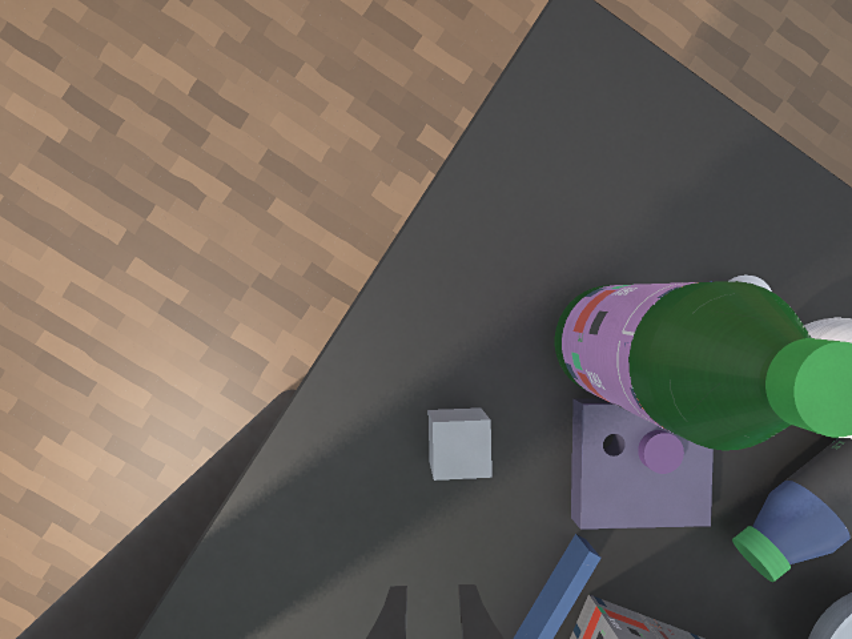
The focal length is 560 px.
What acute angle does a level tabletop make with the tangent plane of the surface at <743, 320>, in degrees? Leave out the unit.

59

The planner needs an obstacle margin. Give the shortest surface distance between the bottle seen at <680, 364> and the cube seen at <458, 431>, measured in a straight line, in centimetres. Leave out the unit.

6

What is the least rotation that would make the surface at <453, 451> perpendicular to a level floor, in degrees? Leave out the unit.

90

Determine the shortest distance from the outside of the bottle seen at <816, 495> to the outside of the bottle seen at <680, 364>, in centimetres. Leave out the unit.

10

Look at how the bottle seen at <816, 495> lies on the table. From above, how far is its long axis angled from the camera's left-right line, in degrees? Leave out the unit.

38

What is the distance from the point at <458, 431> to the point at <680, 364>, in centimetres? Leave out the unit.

14

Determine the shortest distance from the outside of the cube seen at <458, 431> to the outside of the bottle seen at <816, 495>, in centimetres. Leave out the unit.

16

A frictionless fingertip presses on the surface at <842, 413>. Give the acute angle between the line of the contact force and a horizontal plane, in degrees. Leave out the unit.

90

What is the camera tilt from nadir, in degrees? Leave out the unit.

5

